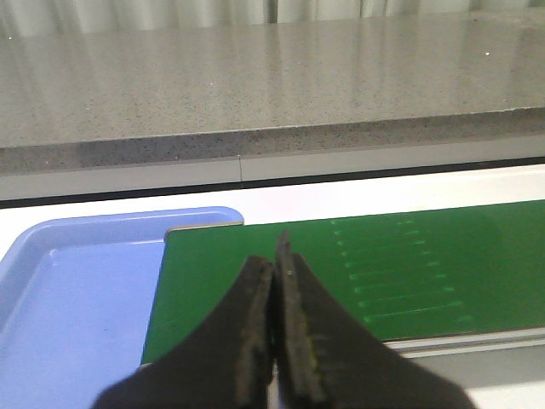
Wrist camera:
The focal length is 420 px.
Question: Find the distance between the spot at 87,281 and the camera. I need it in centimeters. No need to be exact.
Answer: 46 centimeters

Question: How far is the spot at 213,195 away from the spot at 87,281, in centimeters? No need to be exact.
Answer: 20 centimeters

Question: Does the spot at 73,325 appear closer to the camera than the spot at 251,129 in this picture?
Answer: yes

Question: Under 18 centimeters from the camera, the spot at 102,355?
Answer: no

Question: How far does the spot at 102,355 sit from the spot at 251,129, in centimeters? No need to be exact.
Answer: 31 centimeters

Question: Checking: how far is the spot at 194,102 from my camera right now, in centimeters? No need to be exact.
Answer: 63 centimeters

